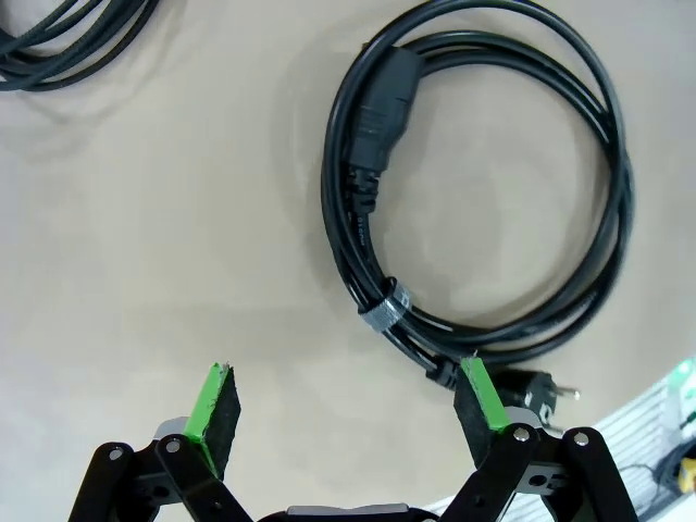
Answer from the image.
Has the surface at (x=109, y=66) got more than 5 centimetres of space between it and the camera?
yes
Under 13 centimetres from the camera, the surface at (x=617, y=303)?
no
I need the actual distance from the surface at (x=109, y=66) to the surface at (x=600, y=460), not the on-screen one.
around 22.3 centimetres
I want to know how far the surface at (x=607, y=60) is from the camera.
around 14.0 centimetres
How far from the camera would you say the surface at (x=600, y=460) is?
around 7.7 centimetres
